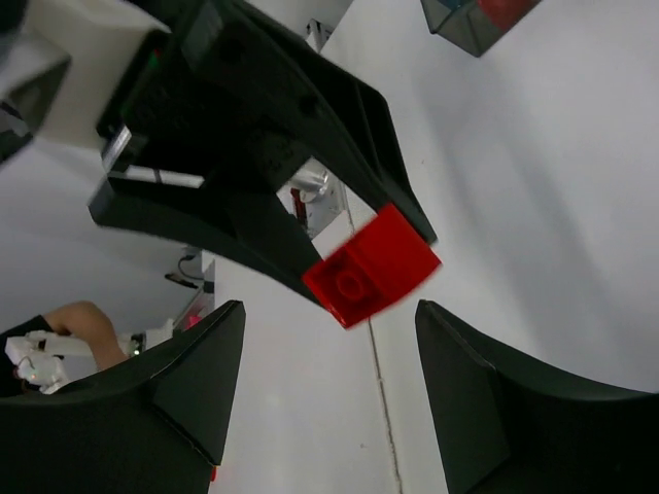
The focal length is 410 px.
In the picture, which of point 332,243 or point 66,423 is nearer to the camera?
point 66,423

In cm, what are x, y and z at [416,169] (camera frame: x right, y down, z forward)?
(8.8, -9.2, 45.0)

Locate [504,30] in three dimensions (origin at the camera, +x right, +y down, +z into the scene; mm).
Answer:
(156, -207, 374)

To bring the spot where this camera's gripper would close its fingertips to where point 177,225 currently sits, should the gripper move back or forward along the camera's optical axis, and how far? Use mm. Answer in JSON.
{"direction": "forward", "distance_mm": 24}

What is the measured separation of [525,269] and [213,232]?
0.828 feet

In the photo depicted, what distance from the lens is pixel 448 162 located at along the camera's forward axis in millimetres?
413

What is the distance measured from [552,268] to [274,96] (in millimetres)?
255

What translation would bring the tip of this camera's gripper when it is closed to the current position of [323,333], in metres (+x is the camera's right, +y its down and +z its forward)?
(-0.015, 0.087, 0.389)

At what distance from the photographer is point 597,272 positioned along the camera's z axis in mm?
278

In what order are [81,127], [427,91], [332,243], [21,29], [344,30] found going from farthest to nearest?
[344,30], [332,243], [427,91], [81,127], [21,29]

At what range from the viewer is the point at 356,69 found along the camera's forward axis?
595 millimetres

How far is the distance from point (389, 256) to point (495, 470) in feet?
0.28

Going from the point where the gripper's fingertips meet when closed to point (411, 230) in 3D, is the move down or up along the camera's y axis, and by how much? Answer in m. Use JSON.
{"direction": "up", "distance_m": 0.030}

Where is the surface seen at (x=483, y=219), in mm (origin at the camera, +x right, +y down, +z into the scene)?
(132, -29, 365)

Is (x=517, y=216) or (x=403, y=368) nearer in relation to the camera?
(x=517, y=216)

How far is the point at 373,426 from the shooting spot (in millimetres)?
432

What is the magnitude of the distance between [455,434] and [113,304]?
1769 millimetres

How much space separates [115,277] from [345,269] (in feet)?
5.05

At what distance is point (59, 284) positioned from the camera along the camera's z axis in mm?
1441

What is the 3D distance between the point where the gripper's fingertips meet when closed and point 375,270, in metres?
0.02

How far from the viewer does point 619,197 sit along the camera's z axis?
274 mm

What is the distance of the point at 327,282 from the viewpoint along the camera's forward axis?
17.7 centimetres

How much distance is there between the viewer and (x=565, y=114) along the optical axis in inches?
12.43

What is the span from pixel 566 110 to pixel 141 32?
30.9 cm

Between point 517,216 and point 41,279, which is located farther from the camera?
point 41,279

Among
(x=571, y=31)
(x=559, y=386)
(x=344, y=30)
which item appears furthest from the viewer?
(x=344, y=30)

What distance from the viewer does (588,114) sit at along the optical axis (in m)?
0.30
